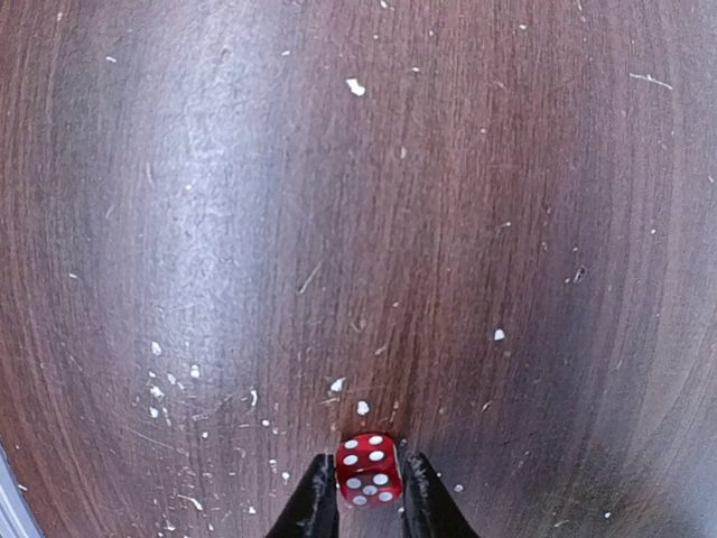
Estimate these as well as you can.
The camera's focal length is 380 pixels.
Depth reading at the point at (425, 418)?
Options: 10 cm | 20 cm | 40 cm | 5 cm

10 cm

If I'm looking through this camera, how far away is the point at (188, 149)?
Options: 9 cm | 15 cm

9 cm

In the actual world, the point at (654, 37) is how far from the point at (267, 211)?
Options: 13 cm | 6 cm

13 cm

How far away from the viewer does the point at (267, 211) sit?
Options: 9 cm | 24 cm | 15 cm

9 cm

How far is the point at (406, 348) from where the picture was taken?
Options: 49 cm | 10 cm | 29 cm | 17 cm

10 cm

